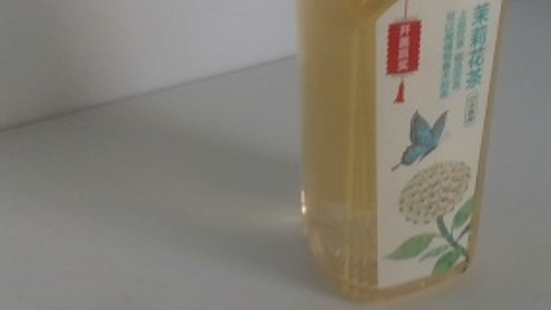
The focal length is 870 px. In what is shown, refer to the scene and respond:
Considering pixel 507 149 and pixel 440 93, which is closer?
pixel 440 93

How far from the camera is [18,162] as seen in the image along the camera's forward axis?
1.411 ft

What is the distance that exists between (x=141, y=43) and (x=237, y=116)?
62 millimetres

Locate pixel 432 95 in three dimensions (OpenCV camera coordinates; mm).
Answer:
(51, -19, 278)

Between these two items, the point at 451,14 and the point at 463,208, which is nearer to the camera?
the point at 451,14

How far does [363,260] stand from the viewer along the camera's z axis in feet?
1.06

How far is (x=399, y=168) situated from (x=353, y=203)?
24 millimetres

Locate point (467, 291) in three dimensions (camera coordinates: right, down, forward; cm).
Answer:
(7.6, 5.4, 34.0)

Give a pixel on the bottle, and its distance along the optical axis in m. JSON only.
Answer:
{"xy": [397, 93], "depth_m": 0.274}

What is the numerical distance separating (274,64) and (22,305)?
8.38 inches

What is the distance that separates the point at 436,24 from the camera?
261 millimetres

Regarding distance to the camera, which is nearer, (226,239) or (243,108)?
(226,239)

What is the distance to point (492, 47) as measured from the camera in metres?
0.28

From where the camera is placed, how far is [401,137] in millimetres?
286

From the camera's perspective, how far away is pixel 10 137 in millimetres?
448

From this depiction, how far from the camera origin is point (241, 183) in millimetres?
408

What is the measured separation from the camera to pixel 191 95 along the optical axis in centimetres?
47.9

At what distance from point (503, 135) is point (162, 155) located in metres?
0.17
